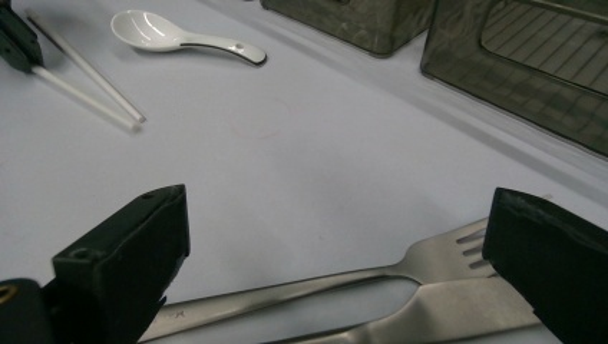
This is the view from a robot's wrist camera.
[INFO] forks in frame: true
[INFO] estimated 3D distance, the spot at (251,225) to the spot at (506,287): 11.1 centimetres
